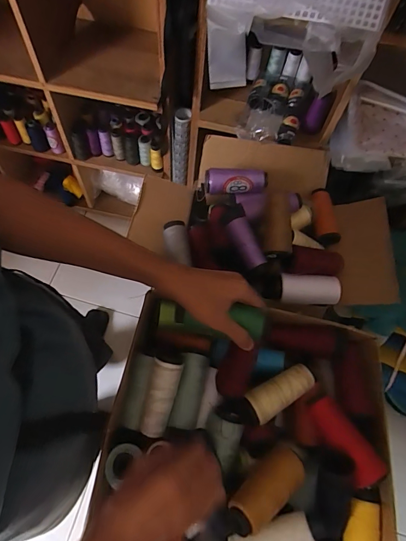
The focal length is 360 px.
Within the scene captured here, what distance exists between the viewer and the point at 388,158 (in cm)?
89.7

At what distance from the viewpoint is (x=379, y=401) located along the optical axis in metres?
0.527

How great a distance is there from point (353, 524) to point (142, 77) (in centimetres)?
102.5

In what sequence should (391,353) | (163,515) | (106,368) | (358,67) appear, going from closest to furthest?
(163,515) → (358,67) → (391,353) → (106,368)

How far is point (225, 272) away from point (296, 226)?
0.298 meters

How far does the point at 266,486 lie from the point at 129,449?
0.574ft

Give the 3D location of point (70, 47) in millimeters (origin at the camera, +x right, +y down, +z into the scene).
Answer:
(-430, -722, 1084)

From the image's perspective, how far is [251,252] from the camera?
0.606 metres

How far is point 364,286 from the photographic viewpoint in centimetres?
65.5

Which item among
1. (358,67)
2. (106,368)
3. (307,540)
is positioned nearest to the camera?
(307,540)

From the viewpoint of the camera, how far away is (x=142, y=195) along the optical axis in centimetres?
72.9

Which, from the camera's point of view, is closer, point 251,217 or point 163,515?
point 163,515

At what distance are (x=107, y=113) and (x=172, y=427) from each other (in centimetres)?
106.6

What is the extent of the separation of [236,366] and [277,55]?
80.0 centimetres

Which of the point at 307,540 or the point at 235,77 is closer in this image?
the point at 307,540

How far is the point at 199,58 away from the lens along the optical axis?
2.597 feet

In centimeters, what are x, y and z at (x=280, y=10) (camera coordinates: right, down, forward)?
(12.9, -43.8, 57.8)

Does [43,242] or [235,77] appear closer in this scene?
[43,242]

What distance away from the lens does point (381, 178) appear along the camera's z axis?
35.22 inches

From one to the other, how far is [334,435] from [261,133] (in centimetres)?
66.4

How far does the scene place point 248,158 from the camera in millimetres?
739

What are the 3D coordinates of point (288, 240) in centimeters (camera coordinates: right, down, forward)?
(14.9, -5.5, 64.1)

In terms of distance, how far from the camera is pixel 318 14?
59.1 centimetres
